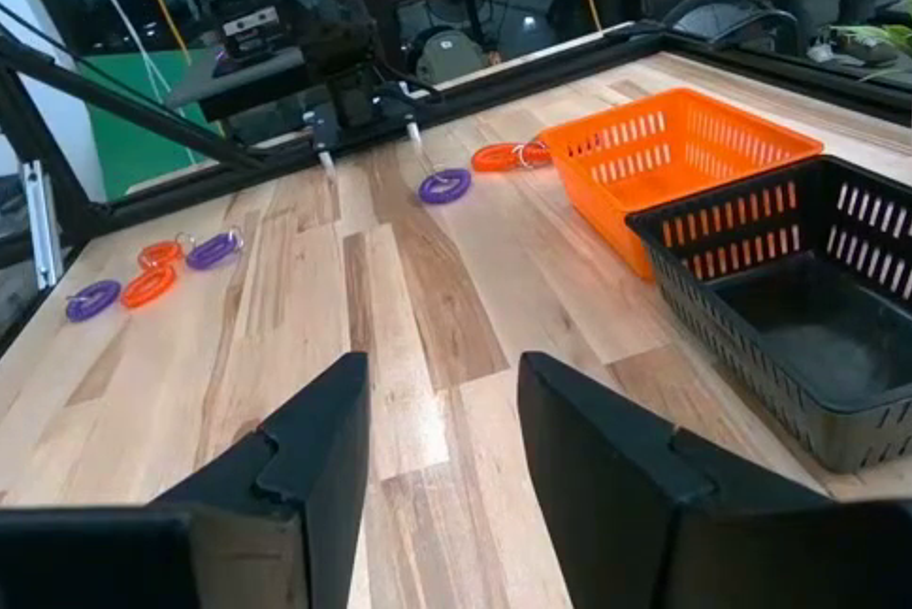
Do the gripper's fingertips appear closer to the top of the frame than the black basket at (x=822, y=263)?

Nope.

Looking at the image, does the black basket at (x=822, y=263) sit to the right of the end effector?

Yep

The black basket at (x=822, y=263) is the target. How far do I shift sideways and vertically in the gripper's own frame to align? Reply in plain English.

The alignment correction needed for the black basket at (x=822, y=263) in the gripper's own frame is 21.5 cm right and 5.2 cm down.

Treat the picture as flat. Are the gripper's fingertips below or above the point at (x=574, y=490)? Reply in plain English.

The gripper's fingertips appear above the point at (x=574, y=490) in the picture.

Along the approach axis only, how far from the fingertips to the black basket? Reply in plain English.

The black basket lies ahead of the gripper tips, along the gripper axis, by 20.6 cm.

